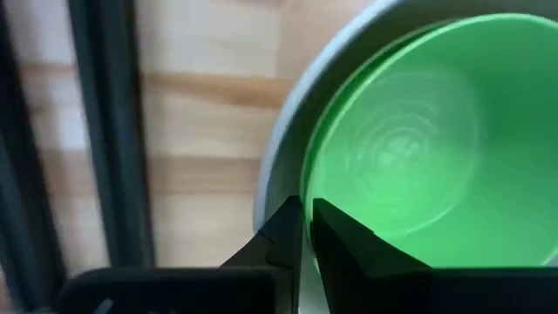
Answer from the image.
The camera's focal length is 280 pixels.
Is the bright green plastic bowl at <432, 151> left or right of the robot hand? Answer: Right
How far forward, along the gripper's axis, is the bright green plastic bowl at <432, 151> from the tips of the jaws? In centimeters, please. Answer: 5.1 cm
